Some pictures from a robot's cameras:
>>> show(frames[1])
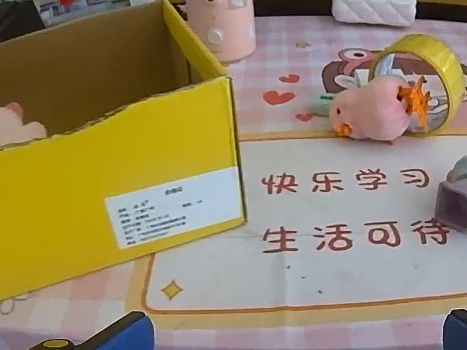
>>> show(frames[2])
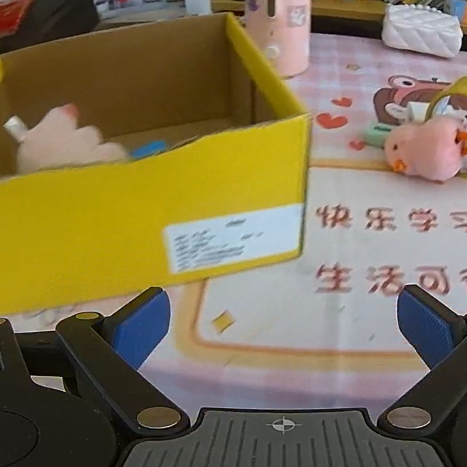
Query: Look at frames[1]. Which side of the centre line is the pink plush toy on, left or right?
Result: Right.
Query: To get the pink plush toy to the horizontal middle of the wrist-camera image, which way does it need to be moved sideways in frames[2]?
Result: Right.
